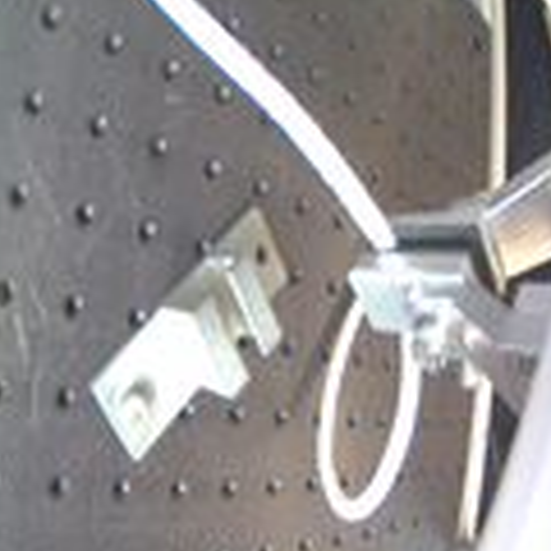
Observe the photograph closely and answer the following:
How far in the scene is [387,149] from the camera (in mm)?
262

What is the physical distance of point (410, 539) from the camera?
0.934 feet

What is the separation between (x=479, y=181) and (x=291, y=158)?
182 millimetres

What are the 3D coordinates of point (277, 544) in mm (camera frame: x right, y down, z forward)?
(1, 96, 216)

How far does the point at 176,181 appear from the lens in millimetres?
183

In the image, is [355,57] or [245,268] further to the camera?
[355,57]

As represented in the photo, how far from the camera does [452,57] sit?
31.0cm

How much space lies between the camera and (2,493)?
14.1 centimetres

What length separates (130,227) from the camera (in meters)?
0.172

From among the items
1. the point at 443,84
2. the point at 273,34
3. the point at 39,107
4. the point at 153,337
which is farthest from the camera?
the point at 443,84

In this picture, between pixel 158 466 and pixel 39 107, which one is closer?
pixel 39 107

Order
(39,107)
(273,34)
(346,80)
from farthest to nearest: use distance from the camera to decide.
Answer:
1. (346,80)
2. (273,34)
3. (39,107)

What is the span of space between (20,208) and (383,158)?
0.187m

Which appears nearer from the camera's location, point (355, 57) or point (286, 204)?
point (286, 204)

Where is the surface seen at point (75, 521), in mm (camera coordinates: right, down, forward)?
(-73, 67, 158)

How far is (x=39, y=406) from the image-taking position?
0.493 feet

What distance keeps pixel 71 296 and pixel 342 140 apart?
145 mm

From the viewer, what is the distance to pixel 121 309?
0.170 m

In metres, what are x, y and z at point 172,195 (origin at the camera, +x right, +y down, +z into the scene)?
(-0.040, -0.023, 0.182)

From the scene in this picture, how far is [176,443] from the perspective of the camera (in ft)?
0.603

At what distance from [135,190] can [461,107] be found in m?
0.241

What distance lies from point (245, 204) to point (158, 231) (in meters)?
0.041

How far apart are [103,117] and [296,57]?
98 mm
